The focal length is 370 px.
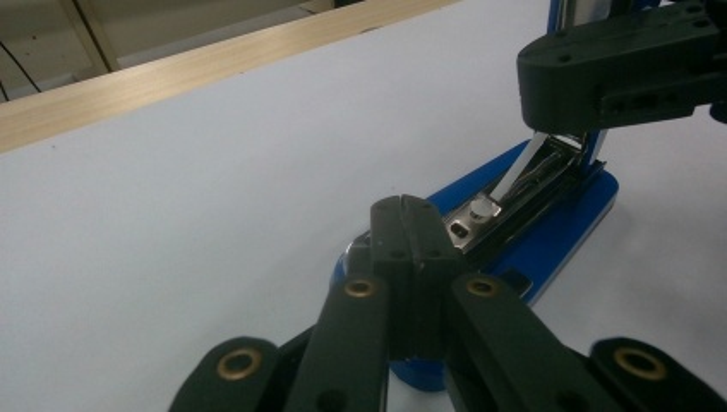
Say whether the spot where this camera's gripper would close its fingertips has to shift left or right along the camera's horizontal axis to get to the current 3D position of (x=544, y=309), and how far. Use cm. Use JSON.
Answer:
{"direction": "right", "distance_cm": 5.6}

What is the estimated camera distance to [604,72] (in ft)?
0.290

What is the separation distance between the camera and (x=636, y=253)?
15.4cm

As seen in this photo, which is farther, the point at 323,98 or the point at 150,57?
the point at 150,57

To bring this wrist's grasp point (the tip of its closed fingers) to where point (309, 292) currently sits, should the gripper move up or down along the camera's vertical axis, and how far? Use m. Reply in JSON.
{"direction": "down", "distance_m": 0.024}

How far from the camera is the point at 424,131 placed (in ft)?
0.680

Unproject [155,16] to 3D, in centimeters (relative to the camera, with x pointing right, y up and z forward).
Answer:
(-65.8, 59.8, 116.3)

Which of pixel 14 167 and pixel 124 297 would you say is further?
pixel 14 167

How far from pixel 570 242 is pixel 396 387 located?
0.087 m

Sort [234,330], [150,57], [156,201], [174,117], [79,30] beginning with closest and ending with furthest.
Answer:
[234,330] < [156,201] < [174,117] < [79,30] < [150,57]

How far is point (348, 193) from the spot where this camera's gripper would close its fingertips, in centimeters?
6.3

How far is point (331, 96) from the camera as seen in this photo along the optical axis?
8.96 inches

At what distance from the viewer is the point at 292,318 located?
130mm

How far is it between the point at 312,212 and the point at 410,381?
0.080 m

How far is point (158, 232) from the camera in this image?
0.153 meters

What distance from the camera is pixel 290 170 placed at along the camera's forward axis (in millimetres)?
181

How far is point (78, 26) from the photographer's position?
1.038 metres

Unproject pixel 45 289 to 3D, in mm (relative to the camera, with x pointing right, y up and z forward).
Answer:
(-116, -30, 134)

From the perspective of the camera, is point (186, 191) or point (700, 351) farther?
point (186, 191)

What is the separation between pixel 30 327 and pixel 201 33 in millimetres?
1404

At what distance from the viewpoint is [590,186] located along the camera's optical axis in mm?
161

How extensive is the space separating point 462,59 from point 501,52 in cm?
3.5

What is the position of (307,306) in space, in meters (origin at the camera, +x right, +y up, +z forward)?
(-0.020, -0.036, 0.133)

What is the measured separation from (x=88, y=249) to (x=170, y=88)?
164mm

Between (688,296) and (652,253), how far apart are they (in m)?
0.020

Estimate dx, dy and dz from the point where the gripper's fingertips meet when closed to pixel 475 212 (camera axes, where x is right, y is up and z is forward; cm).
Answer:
(2.5, 0.6, 0.1)

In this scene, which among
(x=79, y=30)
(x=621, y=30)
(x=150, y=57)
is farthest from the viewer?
(x=150, y=57)
